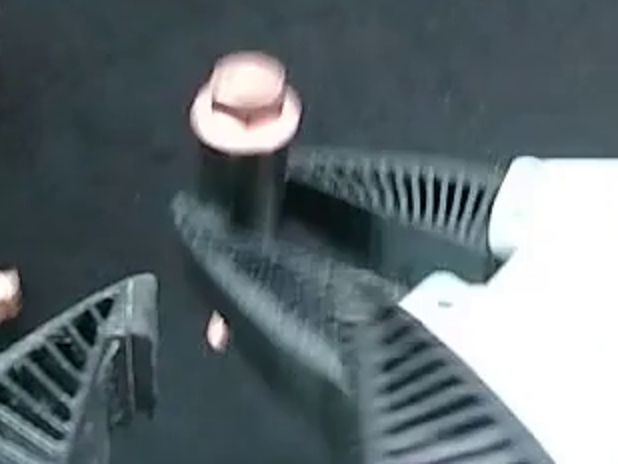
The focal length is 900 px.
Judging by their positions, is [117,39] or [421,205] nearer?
[421,205]

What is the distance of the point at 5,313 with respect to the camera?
295 mm

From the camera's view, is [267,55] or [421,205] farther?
[267,55]

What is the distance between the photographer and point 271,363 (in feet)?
0.543

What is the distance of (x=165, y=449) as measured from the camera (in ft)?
0.991

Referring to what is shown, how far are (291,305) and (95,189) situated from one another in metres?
0.171

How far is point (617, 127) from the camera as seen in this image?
1.265 ft

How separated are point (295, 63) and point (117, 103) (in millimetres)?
73

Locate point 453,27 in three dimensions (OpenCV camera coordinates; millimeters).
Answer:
(60, -85, 378)

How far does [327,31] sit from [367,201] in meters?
0.187

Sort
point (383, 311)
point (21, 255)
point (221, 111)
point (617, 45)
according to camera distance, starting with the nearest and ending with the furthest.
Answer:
point (383, 311) < point (221, 111) < point (21, 255) < point (617, 45)

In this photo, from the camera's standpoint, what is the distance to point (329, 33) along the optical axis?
362mm

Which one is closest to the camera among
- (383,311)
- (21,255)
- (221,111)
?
(383,311)

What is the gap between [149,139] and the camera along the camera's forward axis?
329 mm

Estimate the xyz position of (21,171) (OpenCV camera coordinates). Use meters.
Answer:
(-0.102, -0.021, 0.313)

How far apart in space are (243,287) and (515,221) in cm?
5.4

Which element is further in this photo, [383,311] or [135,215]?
[135,215]

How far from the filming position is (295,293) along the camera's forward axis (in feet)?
0.555

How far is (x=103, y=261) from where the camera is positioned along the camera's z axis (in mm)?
313

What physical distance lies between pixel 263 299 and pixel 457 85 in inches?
8.91

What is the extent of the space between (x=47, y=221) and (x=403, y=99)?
0.484 feet

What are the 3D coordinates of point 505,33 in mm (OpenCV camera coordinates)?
(82, -84, 384)

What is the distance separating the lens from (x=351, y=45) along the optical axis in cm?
36.3
